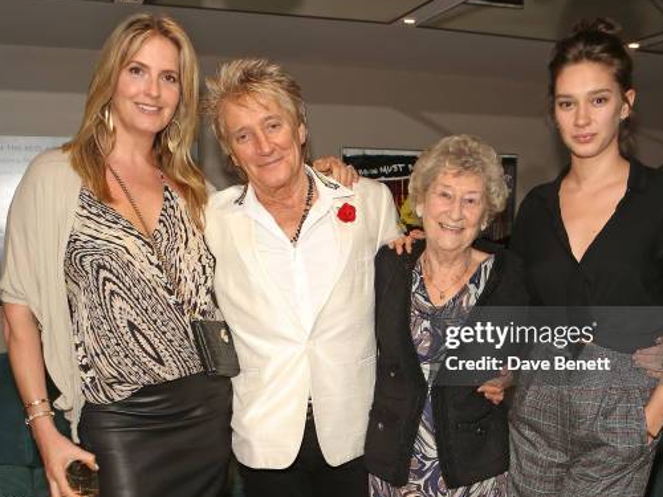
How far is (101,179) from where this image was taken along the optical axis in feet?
5.90

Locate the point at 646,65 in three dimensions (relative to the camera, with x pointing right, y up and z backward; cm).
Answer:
(232, 135, -526)

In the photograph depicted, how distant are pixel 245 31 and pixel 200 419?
293 centimetres

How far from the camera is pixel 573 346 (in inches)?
70.0

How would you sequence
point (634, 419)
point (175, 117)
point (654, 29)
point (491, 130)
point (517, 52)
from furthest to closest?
point (491, 130) → point (517, 52) → point (654, 29) → point (175, 117) → point (634, 419)

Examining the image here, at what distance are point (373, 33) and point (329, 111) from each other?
1.34 metres

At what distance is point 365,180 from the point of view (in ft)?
6.84

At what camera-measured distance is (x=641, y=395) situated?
1.70 meters

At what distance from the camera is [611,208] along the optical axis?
1723mm

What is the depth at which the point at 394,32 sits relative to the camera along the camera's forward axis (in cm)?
430

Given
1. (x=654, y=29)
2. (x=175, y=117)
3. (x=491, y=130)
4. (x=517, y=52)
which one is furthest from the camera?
(x=491, y=130)

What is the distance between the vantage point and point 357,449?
74.5 inches

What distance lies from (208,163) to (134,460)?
3.74 m

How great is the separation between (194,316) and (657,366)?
1.15m

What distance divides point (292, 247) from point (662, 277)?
35.6 inches

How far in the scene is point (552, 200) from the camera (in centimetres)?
184

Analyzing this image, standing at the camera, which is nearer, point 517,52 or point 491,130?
point 517,52

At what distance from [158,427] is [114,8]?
264 cm

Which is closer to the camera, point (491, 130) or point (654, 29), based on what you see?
point (654, 29)

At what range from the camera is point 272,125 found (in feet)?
6.09

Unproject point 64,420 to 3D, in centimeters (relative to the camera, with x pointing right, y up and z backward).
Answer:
(-132, -85, -362)

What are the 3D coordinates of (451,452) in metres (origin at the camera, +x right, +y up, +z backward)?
(0.29, -0.50, -1.76)

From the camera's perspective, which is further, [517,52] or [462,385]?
[517,52]
